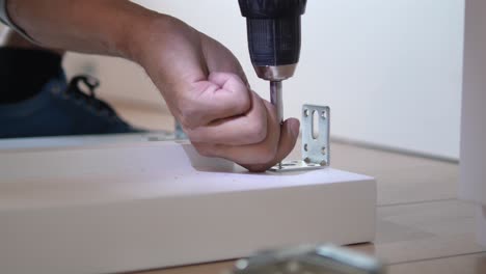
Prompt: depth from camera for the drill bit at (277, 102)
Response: 75.6 centimeters

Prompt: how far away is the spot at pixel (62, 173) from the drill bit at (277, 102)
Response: 15.3 centimeters

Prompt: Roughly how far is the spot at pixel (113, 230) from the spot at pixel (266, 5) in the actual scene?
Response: 17.2 centimeters

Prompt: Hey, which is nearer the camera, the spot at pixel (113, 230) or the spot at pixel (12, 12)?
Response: the spot at pixel (113, 230)

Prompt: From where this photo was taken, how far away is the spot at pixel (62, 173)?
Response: 76.9 centimeters

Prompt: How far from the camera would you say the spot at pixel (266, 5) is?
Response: 71.4 centimeters

